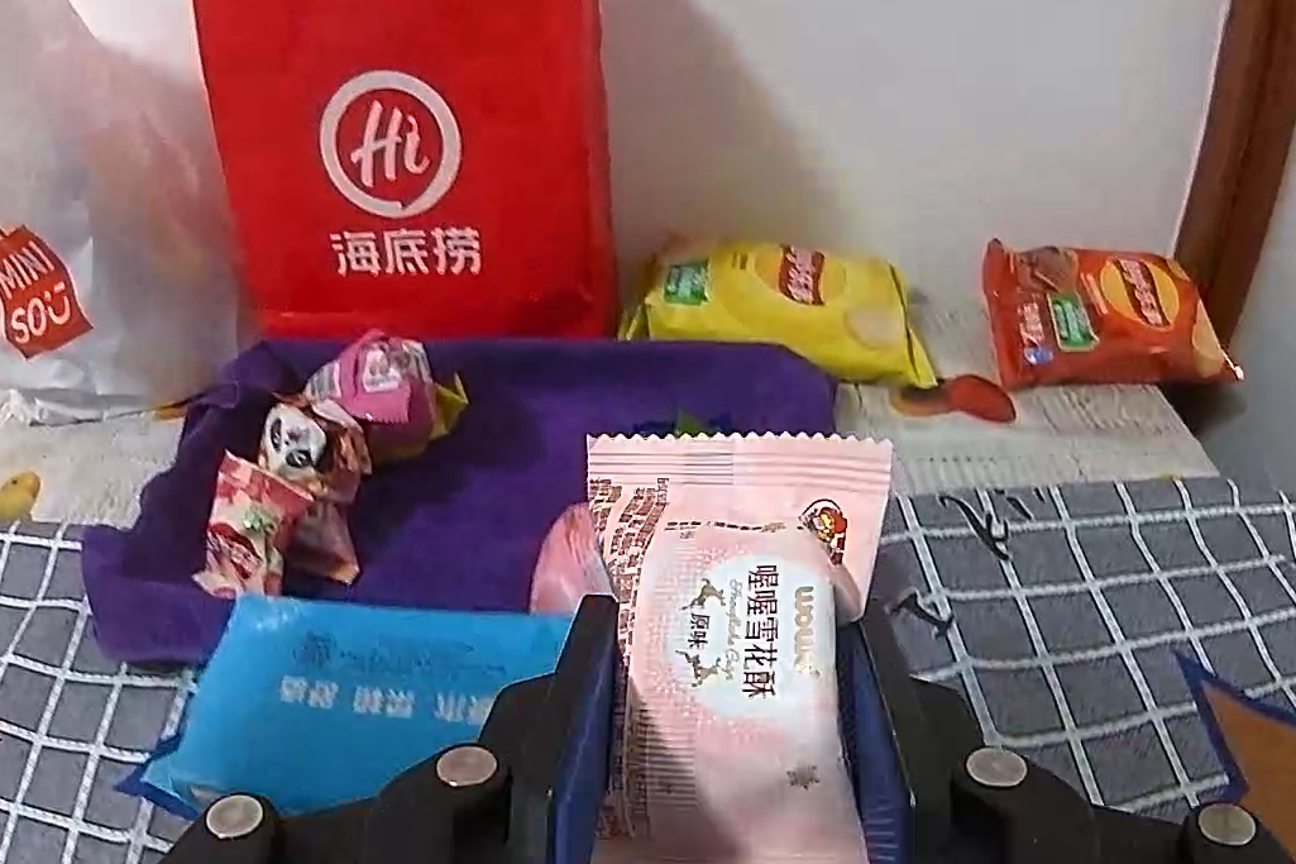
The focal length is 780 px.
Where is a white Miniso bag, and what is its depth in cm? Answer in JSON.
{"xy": [108, 237], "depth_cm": 33.8}
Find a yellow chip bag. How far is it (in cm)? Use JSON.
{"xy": [838, 311], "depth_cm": 47.1}
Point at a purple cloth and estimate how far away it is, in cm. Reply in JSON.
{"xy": [452, 523], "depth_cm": 36.0}
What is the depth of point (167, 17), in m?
0.390
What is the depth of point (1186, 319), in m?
0.488
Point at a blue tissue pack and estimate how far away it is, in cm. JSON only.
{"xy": [319, 700], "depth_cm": 21.6}
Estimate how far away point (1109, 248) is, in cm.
56.6
